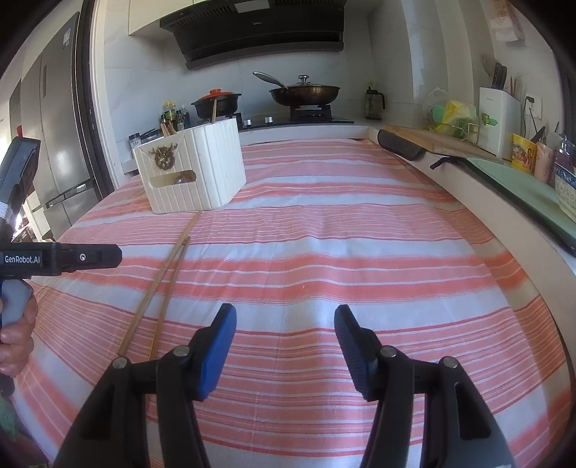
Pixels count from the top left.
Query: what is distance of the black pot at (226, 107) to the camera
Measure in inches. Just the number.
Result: 33.8
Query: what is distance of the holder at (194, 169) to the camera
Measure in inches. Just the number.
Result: 10.9
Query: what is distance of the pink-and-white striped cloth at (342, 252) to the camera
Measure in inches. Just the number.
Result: 8.2
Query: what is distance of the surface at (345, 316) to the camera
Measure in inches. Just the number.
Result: 4.0
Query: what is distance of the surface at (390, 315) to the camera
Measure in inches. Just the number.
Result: 5.7
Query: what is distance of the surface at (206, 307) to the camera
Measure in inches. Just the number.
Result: 6.7
